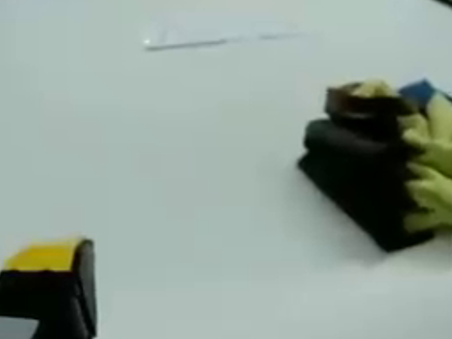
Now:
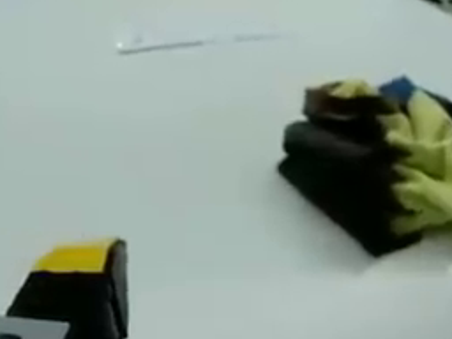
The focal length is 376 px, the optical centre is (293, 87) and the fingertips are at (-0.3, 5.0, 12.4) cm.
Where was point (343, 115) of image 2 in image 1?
[361, 114]
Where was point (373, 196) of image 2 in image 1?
[388, 194]
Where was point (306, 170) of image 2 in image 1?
[325, 166]
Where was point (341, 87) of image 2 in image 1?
[361, 87]
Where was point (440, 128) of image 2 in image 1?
out of view
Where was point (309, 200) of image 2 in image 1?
[327, 196]
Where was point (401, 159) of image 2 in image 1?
[415, 157]
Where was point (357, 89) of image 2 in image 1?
[377, 89]
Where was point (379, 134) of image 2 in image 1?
[396, 132]
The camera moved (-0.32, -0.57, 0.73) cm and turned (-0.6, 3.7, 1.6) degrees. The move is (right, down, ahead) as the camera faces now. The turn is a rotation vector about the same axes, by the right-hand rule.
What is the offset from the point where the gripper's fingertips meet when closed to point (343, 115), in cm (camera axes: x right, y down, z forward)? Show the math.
Same point in image 1: (361, 114)
Lens distortion: small
With the camera's turn undone = (361, 114) rotated by (0.6, -3.7, -1.6) degrees = (337, 108)
Parallax in y = 108 − 115 = -7 px, too small to triangulate
Depth ≈ 30.4 cm
Right of the camera = (x − centre x) × depth ÷ focal length = (343 − 293) × 30.4 ÷ 376 = 4.0 cm
Down from the camera = (y − centre y) × depth ÷ focal length = (115 − 87) × 30.4 ÷ 376 = 2.3 cm
Offset = (right, down, depth) − fingertips = (4.0, 2.3, 30.4) − (-0.3, 5.0, 12.4) = (4.3, -2.7, 18.0) cm
Is that point where the fingertips would close? no
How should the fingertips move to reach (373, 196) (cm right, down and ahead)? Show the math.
Same point in image 1: (388, 194)
Lens distortion: too large to triangulate
Depth ≈ 26.1 cm
Right of the camera ≈ 5.8 cm
Down from the camera ≈ 8.0 cm
Offset = (right, down, depth) − fingertips = (5.8, 8.0, 26.1) − (-0.3, 5.0, 12.4) = (6.1, 3.0, 13.7) cm
Is that point where the fingertips would close? no
